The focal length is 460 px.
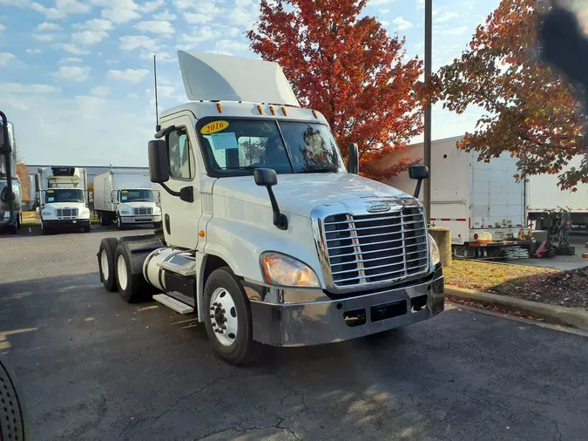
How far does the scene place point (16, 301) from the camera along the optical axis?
7656 mm

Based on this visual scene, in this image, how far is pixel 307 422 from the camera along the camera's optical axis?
341 cm

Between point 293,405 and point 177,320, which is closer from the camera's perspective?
point 293,405

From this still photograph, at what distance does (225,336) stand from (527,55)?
5620 millimetres

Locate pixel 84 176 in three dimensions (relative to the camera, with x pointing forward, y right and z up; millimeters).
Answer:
(28578, -12953, 2725)

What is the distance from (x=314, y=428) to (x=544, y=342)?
305 centimetres

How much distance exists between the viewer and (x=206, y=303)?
4727mm

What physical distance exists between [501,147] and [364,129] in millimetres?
4345

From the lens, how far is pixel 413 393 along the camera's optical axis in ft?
12.6

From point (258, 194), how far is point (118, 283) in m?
4.60

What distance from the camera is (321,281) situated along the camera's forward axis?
389cm

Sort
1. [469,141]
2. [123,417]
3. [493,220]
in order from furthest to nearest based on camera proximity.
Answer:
[493,220] → [469,141] → [123,417]

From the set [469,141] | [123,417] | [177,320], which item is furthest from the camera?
[469,141]

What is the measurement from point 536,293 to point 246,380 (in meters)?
4.60

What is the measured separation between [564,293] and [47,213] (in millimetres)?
22461

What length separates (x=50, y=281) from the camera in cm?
948

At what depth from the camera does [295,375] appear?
14.1 feet

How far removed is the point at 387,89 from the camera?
1129cm

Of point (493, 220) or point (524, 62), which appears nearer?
point (524, 62)

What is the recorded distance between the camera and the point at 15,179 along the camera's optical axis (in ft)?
12.0

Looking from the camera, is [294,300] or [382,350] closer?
[294,300]

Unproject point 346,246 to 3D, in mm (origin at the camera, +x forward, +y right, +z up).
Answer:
(3984, 451, -222)

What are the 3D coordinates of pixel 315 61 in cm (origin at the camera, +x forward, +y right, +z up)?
(1098, 52, 378)
